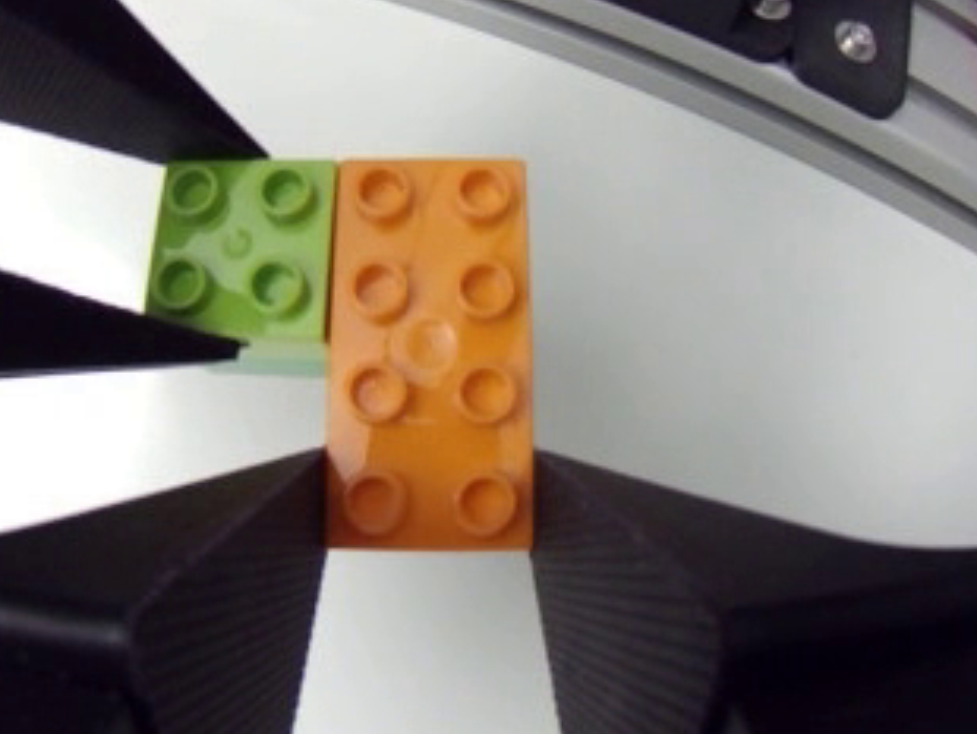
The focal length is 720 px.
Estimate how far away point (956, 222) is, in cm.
19.3
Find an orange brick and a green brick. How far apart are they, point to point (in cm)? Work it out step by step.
Orange brick: at (433, 332), depth ≈ 11.3 cm
Green brick: at (244, 218), depth ≈ 12.0 cm
Offset across the image ≈ 3.7 cm
Depth offset = 12.0 - 11.3 = 0.7 cm
Distance = √(offset across the image² + depth offset²) = √(3.7² + 0.7²) = 3.8 cm
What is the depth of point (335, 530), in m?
0.105
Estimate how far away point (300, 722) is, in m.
0.182
